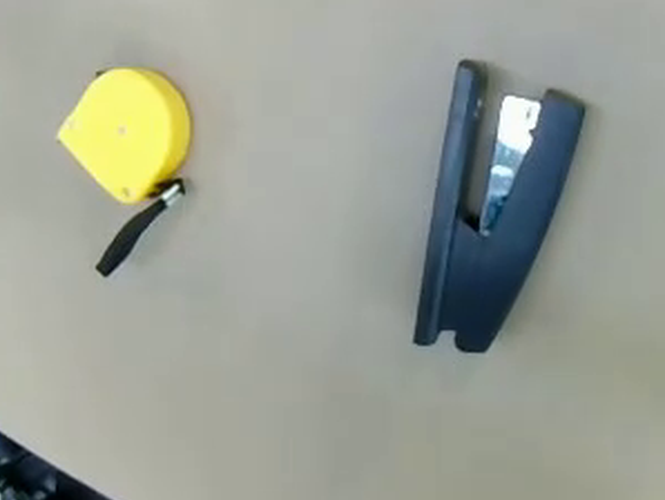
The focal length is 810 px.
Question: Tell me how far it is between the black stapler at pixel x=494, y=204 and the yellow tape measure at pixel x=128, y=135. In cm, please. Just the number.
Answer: 17.7

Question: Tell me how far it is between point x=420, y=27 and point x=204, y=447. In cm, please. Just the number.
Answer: 24.4

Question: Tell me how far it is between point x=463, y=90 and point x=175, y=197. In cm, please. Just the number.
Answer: 15.0

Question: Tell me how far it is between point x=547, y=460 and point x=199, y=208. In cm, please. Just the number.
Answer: 20.8

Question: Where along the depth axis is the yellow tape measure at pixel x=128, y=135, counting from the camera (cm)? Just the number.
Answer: 37.9

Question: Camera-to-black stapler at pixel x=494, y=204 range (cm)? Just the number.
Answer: 32.1

